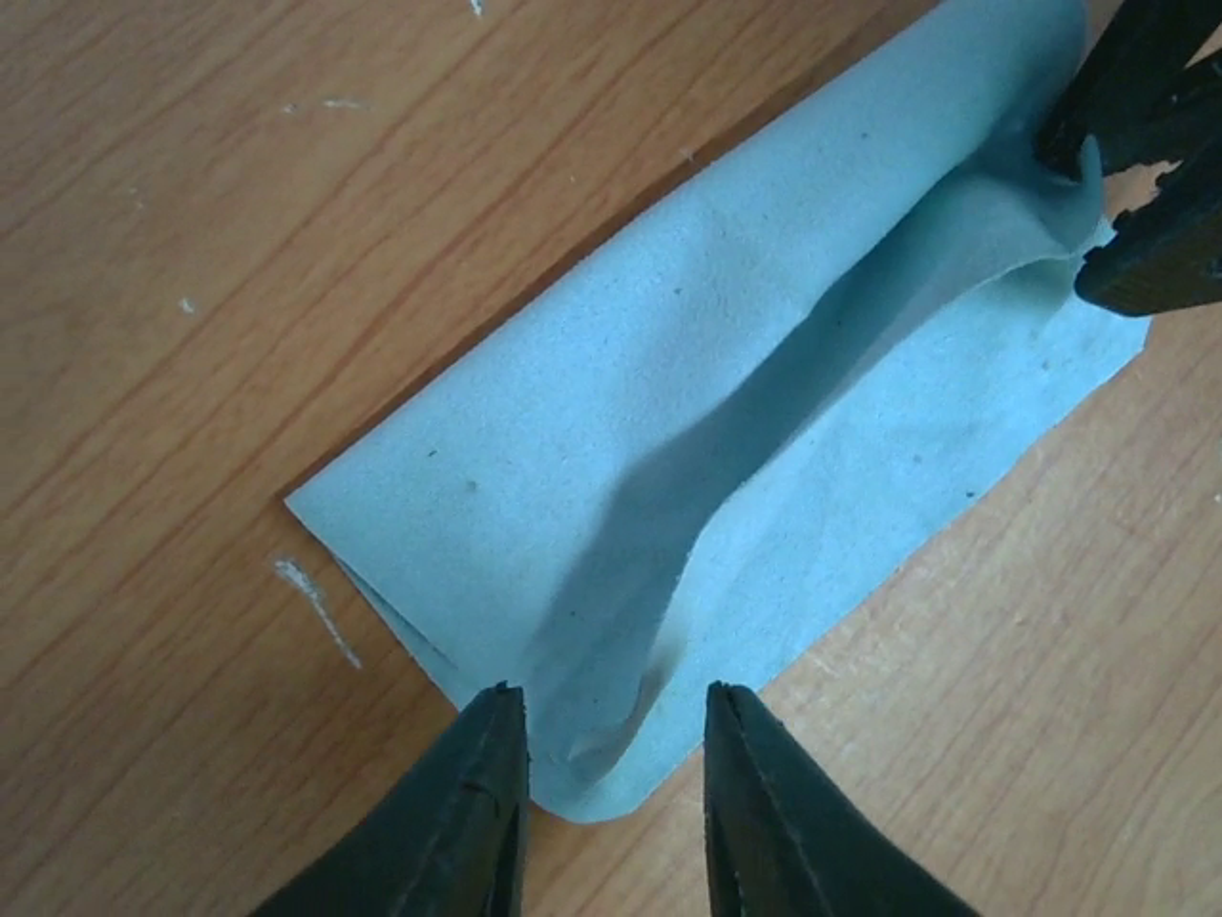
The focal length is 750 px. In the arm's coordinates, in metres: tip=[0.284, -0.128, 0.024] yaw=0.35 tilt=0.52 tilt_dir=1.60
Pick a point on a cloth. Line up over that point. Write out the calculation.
Cloth: at (764, 478)
Going straight down, the gripper lands at: (597, 704)
Error right in the picture ≈ 0.025 m
Error up in the picture ≈ 0.033 m
Picture right, in the arm's axes = (cos(yaw), sin(yaw)) = (cos(0.35), sin(0.35)) = (0.939, 0.343)
Picture up, in the arm's axes = (-sin(yaw), cos(yaw)) = (-0.343, 0.939)
Move = error right × picture right + error up × picture up = 0.025 × (0.939, 0.343) + 0.033 × (-0.343, 0.939) = (0.012, 0.040) m
New position = tip + move = (0.284, -0.128) + (0.012, 0.040) = (0.296, -0.088) m
Length of the move = √(0.012² + 0.040²) = 0.042 m
Lined up before the move (within 0.02 m)? 0.042 ≥ 0.02, so no
